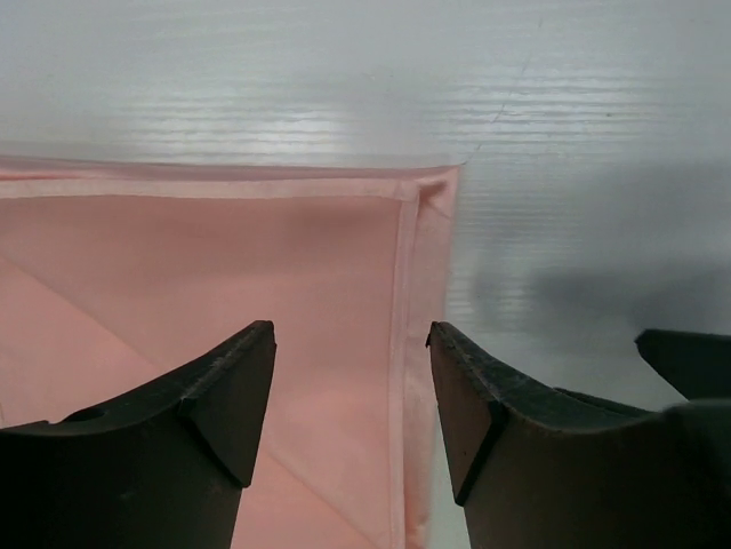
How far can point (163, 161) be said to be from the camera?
20.9 centimetres

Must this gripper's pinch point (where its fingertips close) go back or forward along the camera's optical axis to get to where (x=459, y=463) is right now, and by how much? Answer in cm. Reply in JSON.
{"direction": "back", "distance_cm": 3.0}

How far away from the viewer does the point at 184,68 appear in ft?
0.647

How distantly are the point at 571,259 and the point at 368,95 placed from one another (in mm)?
127

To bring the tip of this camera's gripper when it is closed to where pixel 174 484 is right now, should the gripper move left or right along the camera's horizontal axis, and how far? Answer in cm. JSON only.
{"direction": "left", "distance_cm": 3.0}

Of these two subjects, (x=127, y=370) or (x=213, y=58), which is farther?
(x=127, y=370)

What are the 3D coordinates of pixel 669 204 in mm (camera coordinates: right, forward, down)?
(146, 214, -37)

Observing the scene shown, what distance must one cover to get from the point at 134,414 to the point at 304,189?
153 millimetres

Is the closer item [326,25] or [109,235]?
[326,25]

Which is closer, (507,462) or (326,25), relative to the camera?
(507,462)

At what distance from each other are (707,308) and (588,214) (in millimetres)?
85

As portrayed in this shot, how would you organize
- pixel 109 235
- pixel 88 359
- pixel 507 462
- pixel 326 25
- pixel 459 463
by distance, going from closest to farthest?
pixel 507 462 < pixel 459 463 < pixel 326 25 < pixel 109 235 < pixel 88 359

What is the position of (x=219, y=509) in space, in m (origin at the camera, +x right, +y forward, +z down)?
(-0.035, 0.105, 0.054)

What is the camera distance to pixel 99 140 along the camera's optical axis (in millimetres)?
206

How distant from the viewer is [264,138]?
0.206 meters

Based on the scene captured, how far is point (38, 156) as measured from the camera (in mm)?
209

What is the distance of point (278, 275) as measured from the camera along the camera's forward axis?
8.79 inches

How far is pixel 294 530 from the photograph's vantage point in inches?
10.74

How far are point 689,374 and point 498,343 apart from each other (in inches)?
3.37

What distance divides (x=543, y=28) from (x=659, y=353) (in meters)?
0.159

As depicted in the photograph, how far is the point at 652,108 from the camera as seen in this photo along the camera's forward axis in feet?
0.660

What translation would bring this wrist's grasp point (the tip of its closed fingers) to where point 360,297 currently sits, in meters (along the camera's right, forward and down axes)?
(0.002, 0.077, -0.008)

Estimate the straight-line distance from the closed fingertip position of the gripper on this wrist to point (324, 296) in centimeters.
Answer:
7.9

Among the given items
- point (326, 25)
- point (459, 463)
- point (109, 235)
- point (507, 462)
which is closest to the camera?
point (507, 462)

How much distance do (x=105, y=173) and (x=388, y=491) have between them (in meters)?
0.229

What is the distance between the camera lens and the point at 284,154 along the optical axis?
0.208 m

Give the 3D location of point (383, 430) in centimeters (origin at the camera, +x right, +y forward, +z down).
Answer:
(0.8, 25.0, 8.4)
